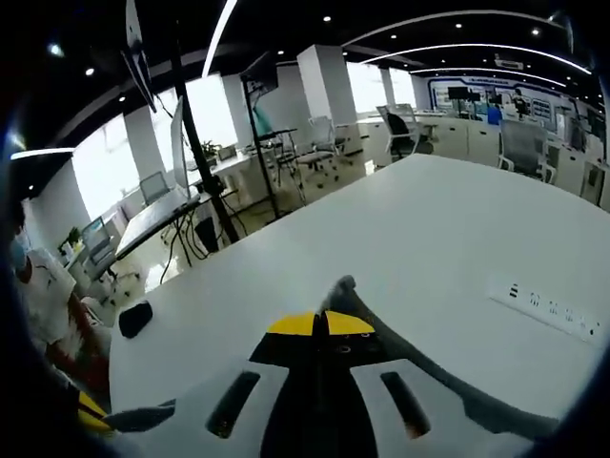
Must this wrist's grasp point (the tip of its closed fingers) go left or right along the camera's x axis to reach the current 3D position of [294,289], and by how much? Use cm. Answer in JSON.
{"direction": "left", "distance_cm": 4.2}

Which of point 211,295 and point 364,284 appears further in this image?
point 211,295

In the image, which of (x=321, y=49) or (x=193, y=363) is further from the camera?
(x=321, y=49)

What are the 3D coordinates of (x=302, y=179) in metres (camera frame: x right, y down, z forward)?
(-0.207, -0.707, 3.239)

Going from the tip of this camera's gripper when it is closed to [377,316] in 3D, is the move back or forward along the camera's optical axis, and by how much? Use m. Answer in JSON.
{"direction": "forward", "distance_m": 0.084}

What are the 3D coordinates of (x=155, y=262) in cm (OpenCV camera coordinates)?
(-211.6, 52.5, 202.7)

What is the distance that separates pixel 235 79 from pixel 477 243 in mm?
5027

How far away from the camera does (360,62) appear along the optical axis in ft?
14.024

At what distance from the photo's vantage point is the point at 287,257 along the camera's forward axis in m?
0.352

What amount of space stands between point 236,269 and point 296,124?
15.237ft

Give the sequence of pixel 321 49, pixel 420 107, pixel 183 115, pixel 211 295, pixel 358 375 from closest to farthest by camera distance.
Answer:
pixel 358 375 → pixel 211 295 → pixel 183 115 → pixel 321 49 → pixel 420 107

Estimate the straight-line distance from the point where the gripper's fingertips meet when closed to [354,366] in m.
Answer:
0.065

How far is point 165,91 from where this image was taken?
2.697 metres

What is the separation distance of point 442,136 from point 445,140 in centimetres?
6.1

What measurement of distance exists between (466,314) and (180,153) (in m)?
0.601

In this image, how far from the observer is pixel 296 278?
301 mm

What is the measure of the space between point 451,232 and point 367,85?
229.09 inches

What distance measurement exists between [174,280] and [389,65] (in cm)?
741.1

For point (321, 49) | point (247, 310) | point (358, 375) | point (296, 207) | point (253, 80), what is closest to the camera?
point (358, 375)

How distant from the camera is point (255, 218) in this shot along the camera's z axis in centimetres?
242.9

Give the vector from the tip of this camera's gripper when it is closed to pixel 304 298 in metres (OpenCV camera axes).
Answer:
(-0.026, 0.047, 0.135)

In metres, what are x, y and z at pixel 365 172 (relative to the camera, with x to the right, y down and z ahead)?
(0.755, -0.769, 2.919)

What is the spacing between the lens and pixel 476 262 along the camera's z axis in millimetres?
227

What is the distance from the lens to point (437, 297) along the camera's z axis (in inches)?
8.17

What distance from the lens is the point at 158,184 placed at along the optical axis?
101.75 inches

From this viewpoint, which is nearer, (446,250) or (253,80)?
(446,250)

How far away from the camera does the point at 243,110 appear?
3.765 m
